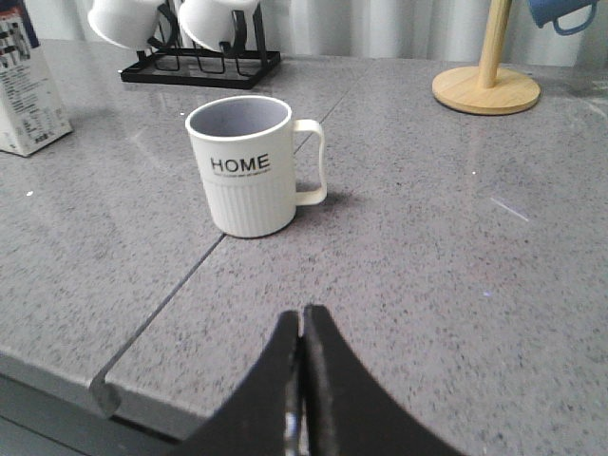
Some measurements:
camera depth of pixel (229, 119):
39.6 centimetres
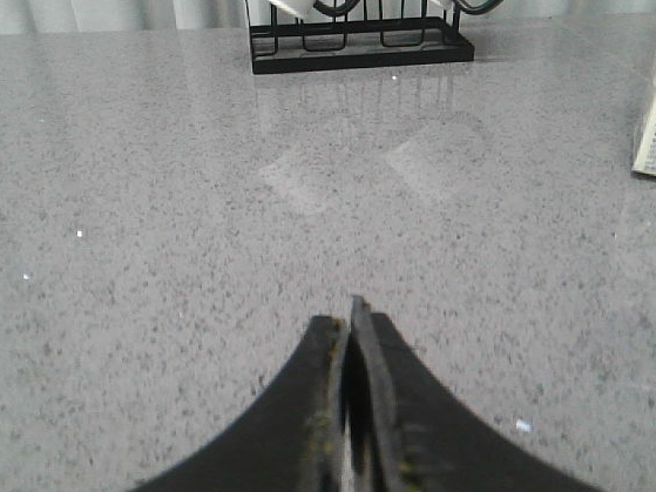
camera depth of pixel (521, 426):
21.8 centimetres
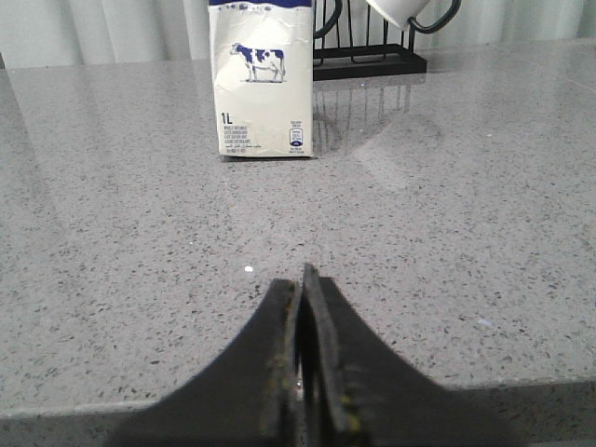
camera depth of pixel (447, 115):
43.6 centimetres
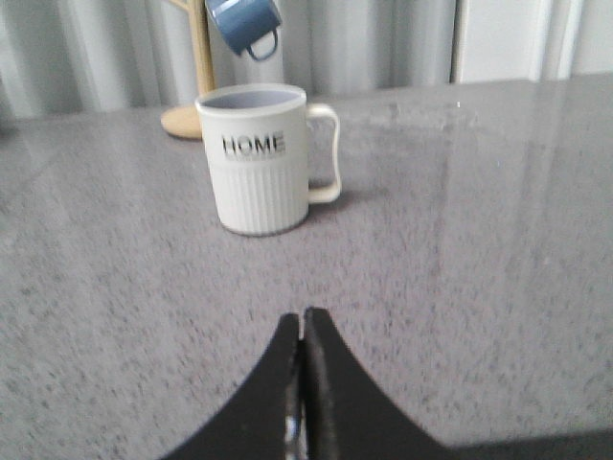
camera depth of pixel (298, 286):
31.2 centimetres
